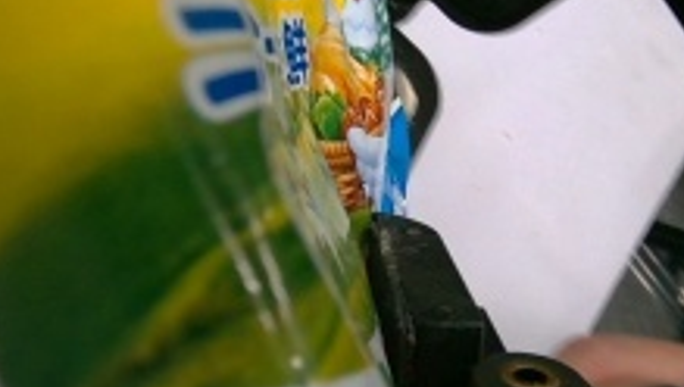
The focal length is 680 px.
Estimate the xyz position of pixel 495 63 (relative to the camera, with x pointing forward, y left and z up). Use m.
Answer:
(0.375, -0.080, 0.068)

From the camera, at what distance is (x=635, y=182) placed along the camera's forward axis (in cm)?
41.5

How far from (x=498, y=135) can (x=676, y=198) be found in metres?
1.515

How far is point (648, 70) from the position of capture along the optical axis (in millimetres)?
451

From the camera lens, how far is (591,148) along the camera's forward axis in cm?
40.1

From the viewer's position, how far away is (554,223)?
368 mm

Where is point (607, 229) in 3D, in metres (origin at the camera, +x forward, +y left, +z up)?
(0.391, -0.148, -0.021)

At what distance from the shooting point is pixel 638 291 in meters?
1.559

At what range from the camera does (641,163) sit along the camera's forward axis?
423mm

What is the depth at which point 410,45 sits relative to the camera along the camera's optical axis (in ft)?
0.739

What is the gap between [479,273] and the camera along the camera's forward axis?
0.331 metres

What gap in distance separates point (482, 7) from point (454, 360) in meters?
0.163

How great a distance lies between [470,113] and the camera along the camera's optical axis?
1.167ft

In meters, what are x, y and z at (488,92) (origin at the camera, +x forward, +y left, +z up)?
(0.368, -0.076, 0.052)
